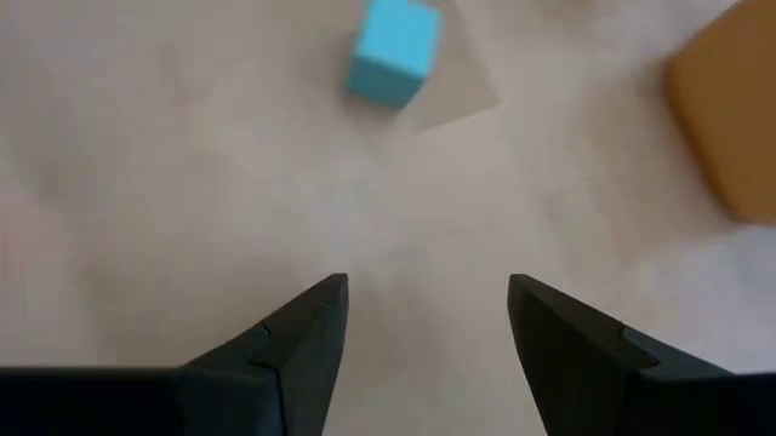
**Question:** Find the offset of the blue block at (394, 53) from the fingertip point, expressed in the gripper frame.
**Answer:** Left by 0.4 inches, up by 2.5 inches, forward by 2.6 inches

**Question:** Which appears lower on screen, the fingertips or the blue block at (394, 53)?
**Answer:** The fingertips

